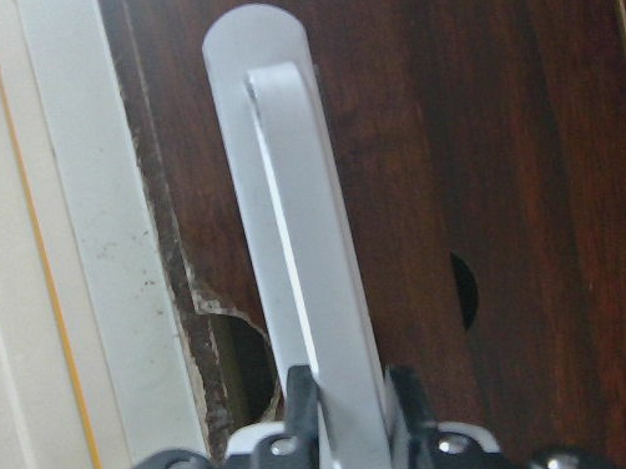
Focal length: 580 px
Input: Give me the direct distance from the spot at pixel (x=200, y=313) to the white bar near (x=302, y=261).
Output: 3.3 in
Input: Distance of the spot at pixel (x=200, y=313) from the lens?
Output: 8.3 in
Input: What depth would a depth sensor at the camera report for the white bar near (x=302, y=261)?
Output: 5.5 in
